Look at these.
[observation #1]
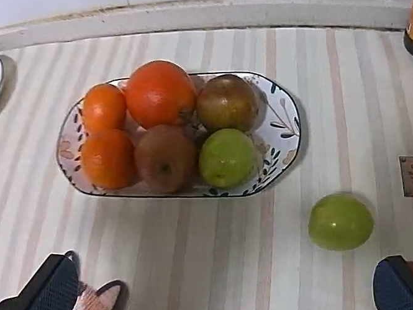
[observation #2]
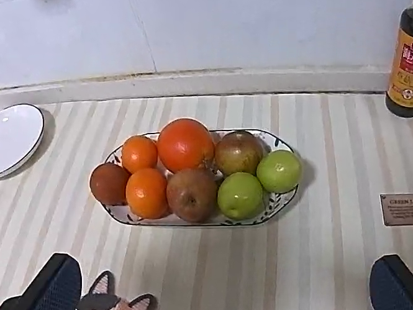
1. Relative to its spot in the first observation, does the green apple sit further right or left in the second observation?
Left.
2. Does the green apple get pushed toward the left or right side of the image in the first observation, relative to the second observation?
Right.
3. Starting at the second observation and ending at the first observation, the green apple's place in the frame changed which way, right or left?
Right.
